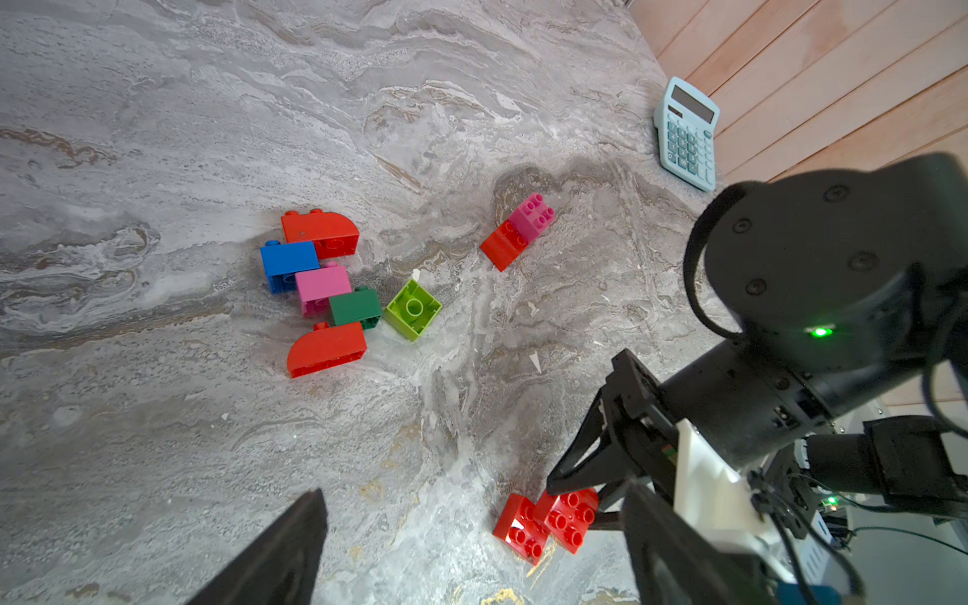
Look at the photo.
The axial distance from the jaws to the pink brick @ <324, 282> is 14.6 centimeters.
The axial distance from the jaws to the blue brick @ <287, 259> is 14.7 centimeters.
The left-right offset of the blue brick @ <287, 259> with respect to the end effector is 12.1 centimeters to the left.
